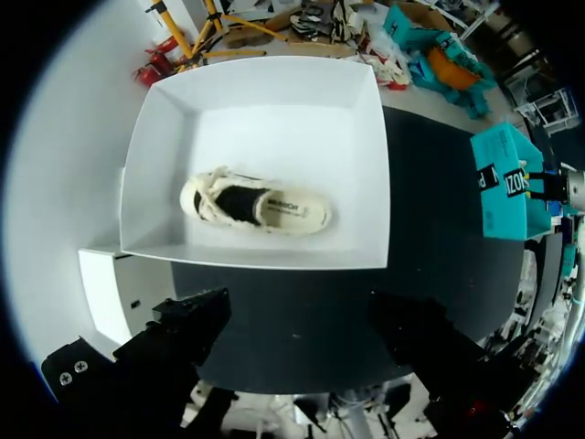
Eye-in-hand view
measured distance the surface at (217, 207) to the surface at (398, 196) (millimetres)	330
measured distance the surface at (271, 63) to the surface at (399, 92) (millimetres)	1492
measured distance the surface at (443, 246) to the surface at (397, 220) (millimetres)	149
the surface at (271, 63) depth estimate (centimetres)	21.3
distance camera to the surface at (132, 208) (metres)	0.228
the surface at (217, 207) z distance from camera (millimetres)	260
